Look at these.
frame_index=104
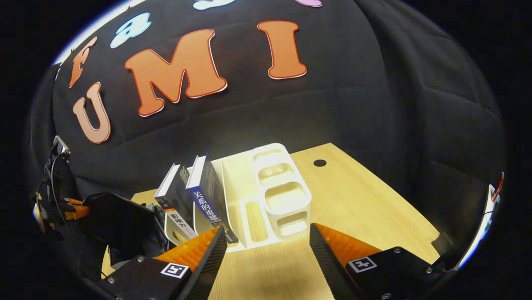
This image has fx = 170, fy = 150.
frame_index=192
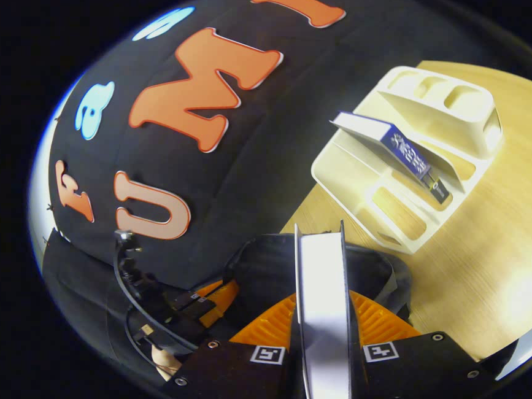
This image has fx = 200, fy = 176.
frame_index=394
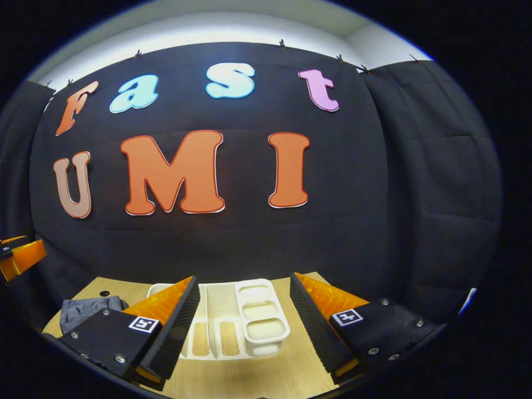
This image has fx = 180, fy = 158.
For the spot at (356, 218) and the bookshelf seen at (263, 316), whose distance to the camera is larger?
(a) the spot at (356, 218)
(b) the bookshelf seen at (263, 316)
a
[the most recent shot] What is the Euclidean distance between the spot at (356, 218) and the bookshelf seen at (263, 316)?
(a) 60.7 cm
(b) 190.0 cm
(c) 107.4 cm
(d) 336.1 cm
a
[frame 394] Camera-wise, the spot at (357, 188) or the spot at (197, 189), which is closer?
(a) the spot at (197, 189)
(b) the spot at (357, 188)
a
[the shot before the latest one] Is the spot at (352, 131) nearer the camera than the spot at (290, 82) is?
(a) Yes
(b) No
a
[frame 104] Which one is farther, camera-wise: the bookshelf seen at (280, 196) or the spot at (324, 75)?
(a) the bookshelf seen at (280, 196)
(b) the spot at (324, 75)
b
